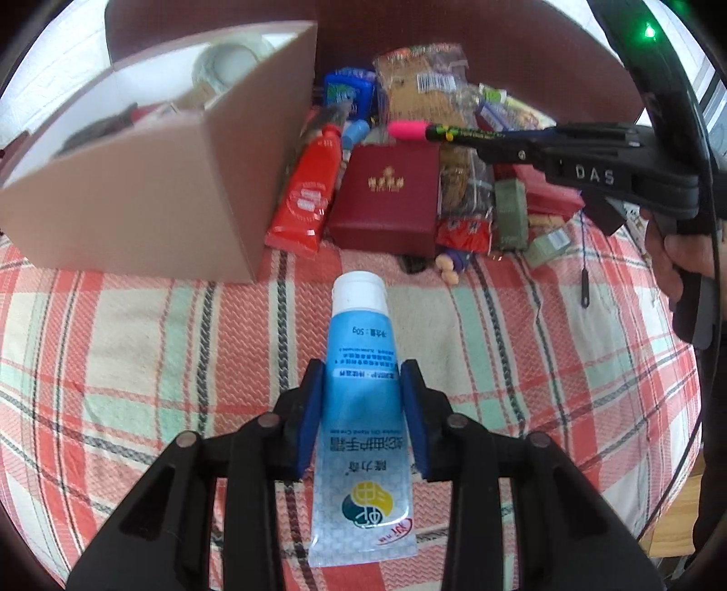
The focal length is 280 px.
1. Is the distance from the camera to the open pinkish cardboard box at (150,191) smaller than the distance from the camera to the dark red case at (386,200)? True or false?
true
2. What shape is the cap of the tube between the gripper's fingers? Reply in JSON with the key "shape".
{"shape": "cylindrical"}
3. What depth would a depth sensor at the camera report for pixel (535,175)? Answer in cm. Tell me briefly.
Roughly 22.3 cm from the viewpoint.
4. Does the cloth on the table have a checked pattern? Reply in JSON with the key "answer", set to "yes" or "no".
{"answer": "yes"}
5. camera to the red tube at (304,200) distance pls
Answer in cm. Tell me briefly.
19.1 cm.
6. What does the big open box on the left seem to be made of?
Cardboard
